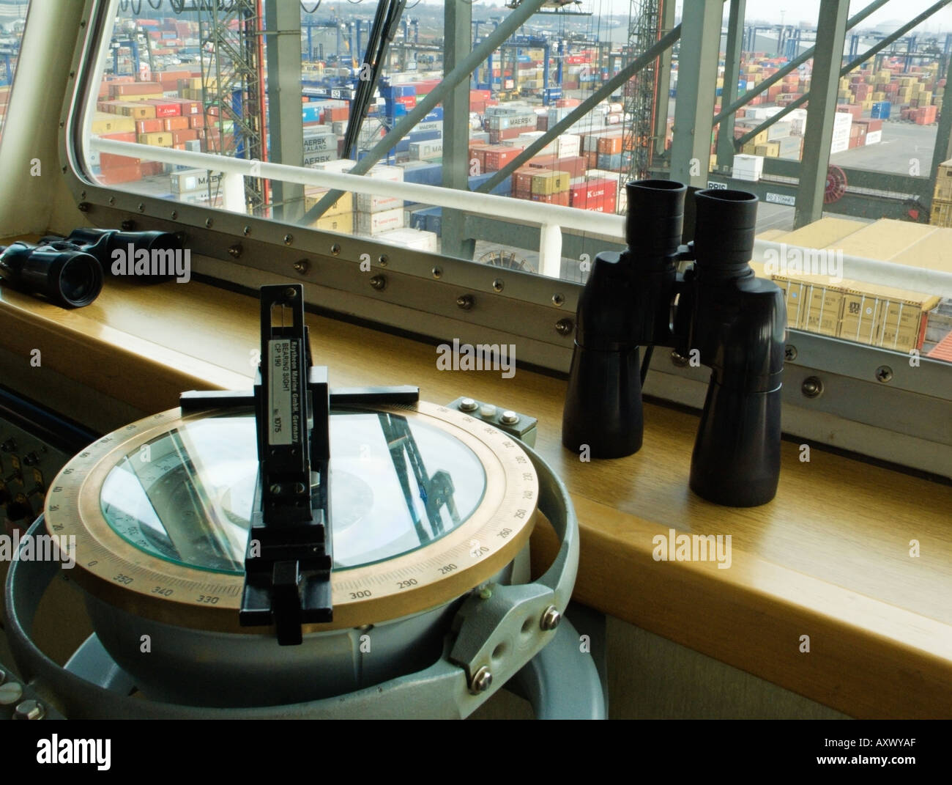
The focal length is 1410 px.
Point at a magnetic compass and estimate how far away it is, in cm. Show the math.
Location: (310, 556)
Opposite edges: (19, 561), (576, 566)
Span in the image = sqrt((576 - 19)^2 + (566 - 561)^2) = 557 px
Actual span ≈ 27.3 cm
Depth = focal length * actual span / span in the image = 1410 * 27.3 / 557 = 69.1 cm
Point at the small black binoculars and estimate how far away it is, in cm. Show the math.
Location: (696, 334)
Opposite edges: (662, 180), (710, 500)
Span in the image = sqrt((710 - 662)^2 + (500 - 180)^2) = 324 px
Actual span ≈ 18.9 cm
Depth = focal length * actual span / span in the image = 1410 * 18.9 / 324 = 82.2 cm
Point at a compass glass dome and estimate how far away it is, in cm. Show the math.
Location: (222, 479)
Opposite edges: (100, 499), (482, 479)
Span in the image = sqrt((482 - 100)^2 + (499 - 479)^2) = 383 px
Actual span ≈ 20.2 cm
Depth = focal length * actual span / span in the image = 1410 * 20.2 / 383 = 74.4 cm
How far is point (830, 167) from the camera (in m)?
0.983
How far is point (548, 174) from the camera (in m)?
1.210
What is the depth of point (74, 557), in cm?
68.3
